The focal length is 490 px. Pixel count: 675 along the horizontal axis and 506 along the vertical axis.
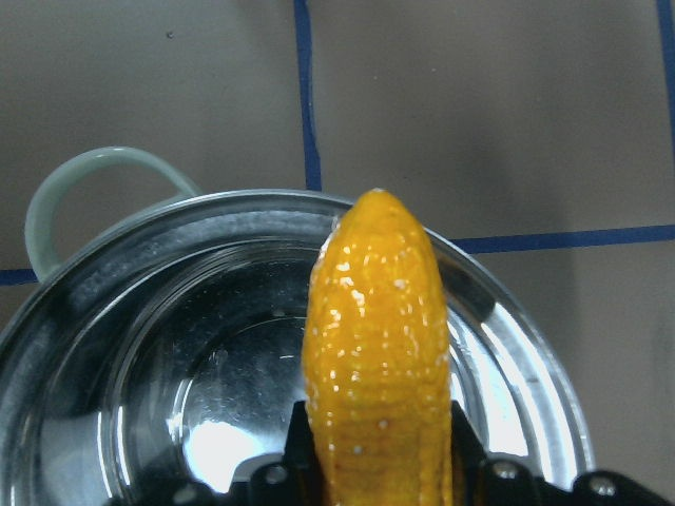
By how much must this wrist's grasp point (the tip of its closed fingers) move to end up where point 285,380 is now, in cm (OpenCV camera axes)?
(-4.4, 1.4, 11.6)

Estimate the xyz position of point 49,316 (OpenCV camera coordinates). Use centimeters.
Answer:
(-11.4, 2.6, 18.8)

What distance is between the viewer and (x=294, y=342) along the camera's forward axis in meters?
0.28

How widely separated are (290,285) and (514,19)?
22.5 centimetres

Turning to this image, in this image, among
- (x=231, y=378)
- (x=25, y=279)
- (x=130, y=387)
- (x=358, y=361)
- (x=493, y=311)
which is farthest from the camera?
(x=25, y=279)

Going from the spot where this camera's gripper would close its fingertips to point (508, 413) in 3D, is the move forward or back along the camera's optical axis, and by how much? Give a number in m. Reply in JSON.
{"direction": "forward", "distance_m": 0.044}

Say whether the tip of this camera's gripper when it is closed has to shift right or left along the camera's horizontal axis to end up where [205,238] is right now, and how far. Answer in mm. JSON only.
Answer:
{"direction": "left", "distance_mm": 67}

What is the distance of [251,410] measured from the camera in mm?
273

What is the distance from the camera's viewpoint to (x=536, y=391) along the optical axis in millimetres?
187

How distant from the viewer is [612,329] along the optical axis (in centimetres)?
31.3

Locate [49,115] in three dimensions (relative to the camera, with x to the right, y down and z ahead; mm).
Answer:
(-191, -87, 314)

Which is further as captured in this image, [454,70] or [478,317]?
[454,70]

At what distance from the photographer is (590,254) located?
1.028 feet

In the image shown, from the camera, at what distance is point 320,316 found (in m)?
0.12

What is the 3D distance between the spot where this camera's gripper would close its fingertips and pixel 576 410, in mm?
80

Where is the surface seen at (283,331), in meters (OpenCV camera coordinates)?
(-0.034, 0.046, 0.275)

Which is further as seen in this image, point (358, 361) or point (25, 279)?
point (25, 279)

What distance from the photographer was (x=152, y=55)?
31.4 centimetres

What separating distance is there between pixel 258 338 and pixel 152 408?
2.55 inches

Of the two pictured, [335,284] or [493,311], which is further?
[493,311]

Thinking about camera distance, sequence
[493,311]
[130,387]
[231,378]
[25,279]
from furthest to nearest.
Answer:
[25,279]
[231,378]
[130,387]
[493,311]

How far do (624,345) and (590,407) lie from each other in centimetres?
4.6

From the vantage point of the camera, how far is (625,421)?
0.31m

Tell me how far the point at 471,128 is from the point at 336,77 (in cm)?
9.3

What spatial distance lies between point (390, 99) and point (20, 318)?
23.6 cm

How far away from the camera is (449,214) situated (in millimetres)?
313

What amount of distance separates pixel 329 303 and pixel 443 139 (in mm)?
219
